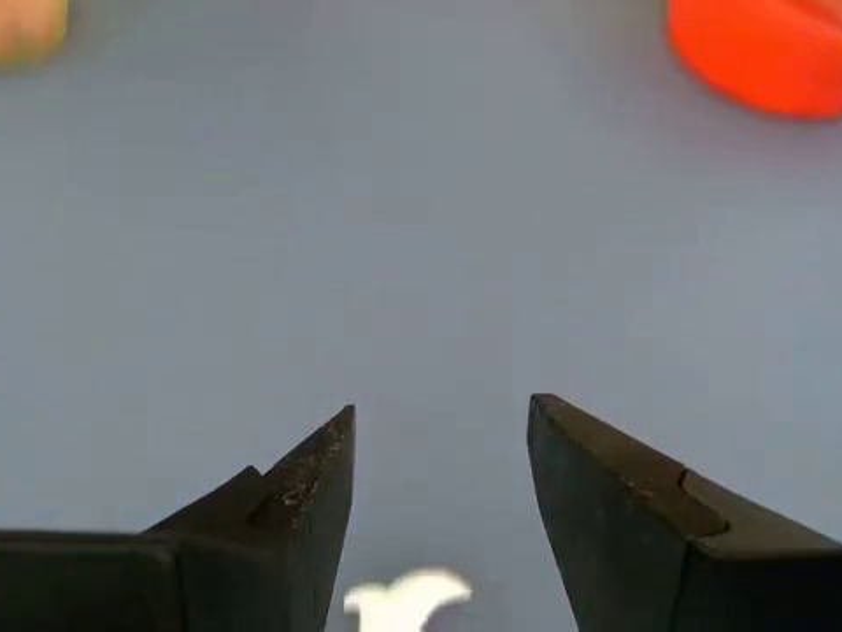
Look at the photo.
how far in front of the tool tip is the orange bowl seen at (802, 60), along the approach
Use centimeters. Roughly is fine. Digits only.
14
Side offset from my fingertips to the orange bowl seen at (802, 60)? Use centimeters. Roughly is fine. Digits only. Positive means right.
+15
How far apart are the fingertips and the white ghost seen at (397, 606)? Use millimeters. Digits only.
67
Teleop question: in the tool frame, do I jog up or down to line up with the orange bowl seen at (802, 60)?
up
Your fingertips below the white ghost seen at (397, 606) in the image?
no
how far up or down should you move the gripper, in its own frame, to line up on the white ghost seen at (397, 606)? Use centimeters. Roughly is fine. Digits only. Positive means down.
+6
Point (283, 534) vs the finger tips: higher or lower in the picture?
lower
